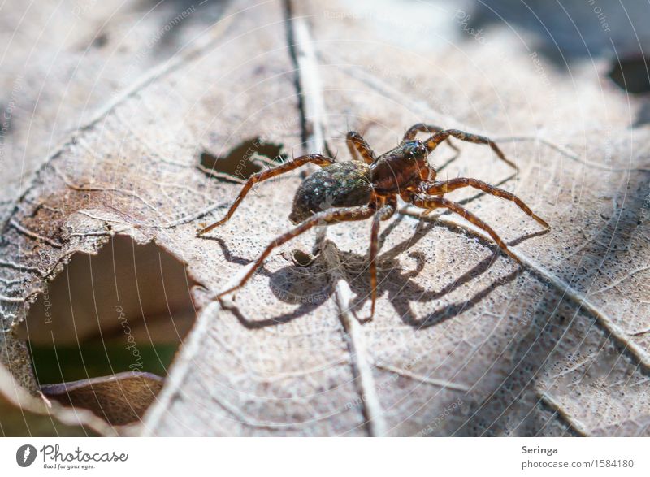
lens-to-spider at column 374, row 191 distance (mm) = 35
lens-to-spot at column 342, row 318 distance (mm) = 29
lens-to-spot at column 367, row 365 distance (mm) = 27
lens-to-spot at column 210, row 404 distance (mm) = 27
